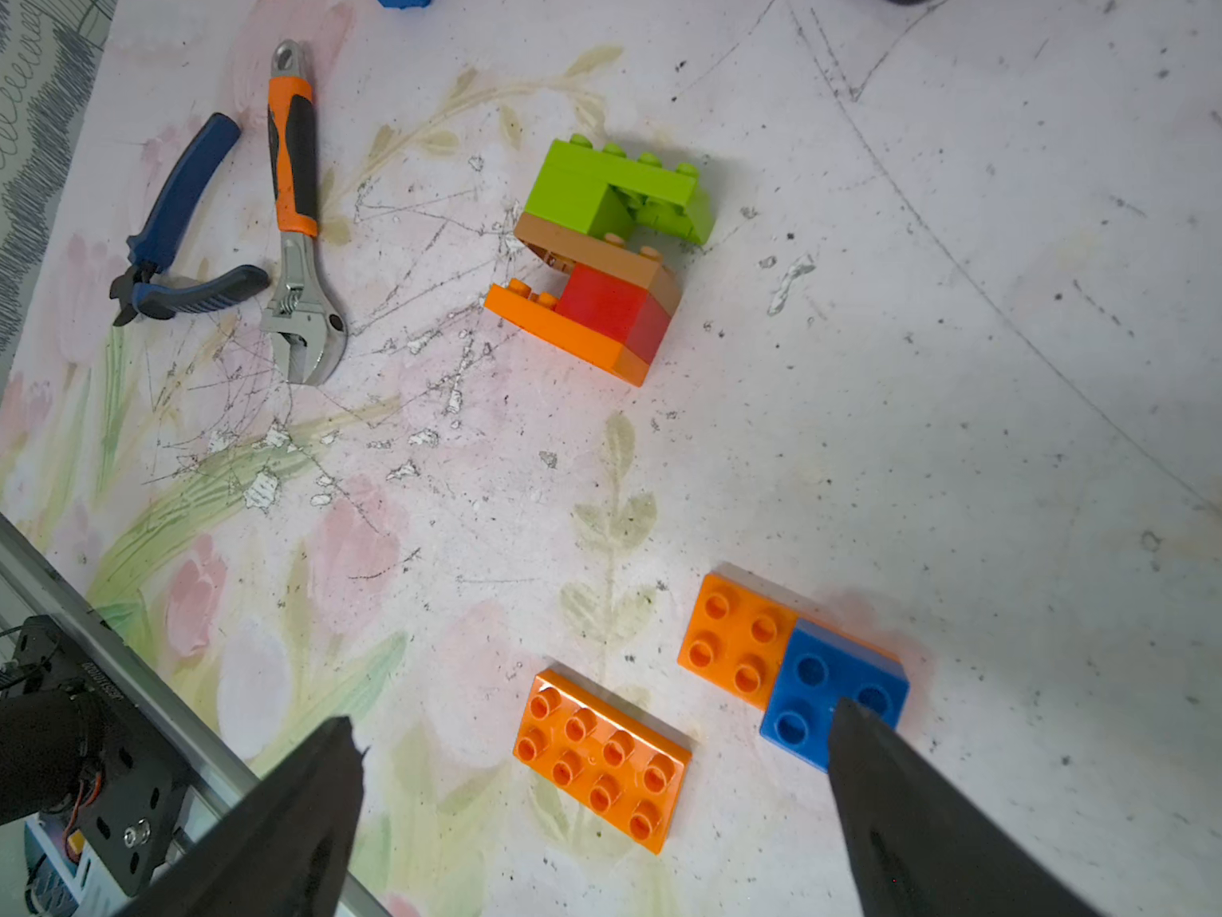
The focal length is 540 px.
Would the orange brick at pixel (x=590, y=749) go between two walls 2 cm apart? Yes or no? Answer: No.
